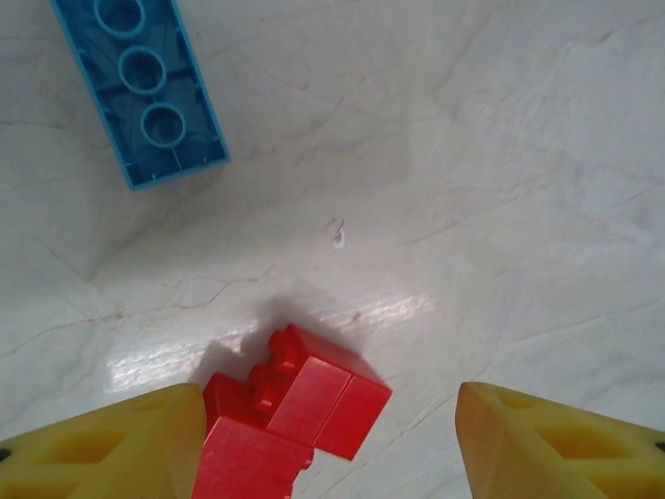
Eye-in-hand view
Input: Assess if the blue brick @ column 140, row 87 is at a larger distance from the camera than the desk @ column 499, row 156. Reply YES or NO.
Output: NO
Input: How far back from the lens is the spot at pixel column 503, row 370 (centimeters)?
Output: About 21.0 cm from the camera.
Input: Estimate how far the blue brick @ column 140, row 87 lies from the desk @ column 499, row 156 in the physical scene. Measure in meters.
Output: I get 0.149 m.
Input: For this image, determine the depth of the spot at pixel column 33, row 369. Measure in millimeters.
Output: Maybe 144 mm.
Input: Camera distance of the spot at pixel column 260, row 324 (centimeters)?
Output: It's about 16.6 cm away.
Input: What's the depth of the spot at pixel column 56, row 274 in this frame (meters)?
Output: Its depth is about 0.140 m.
